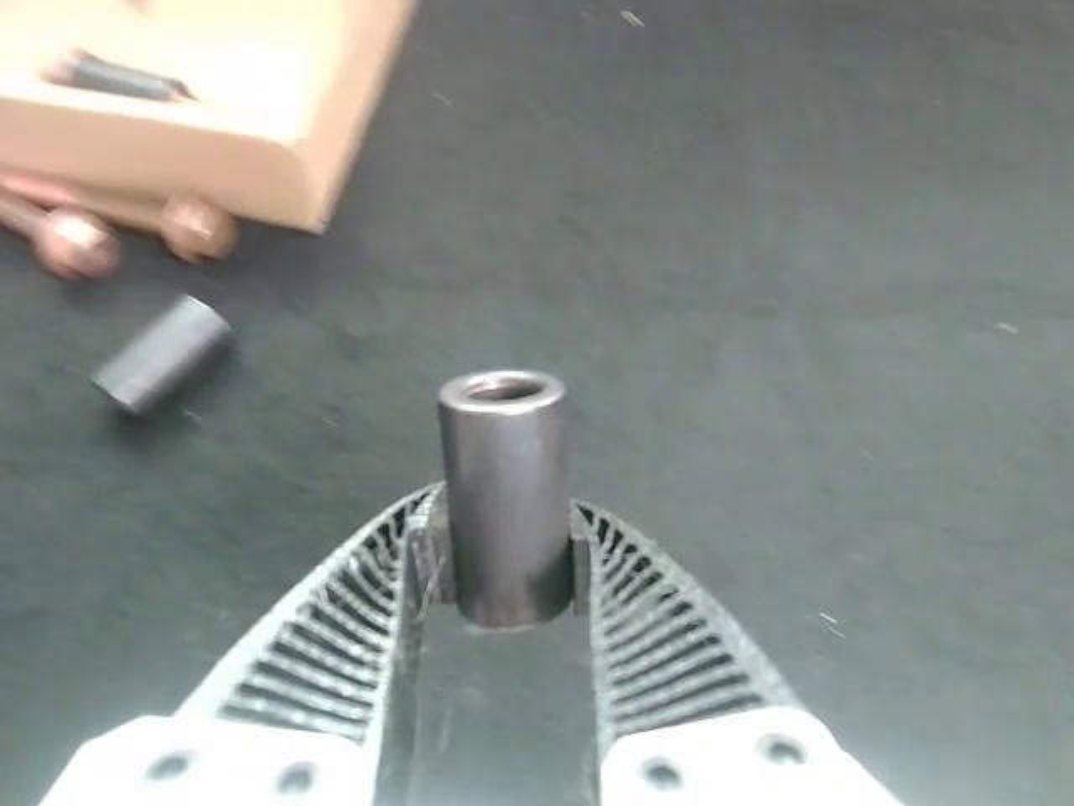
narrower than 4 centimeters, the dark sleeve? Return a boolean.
true
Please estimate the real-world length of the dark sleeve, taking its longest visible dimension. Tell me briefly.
3.9 centimeters, roughly.
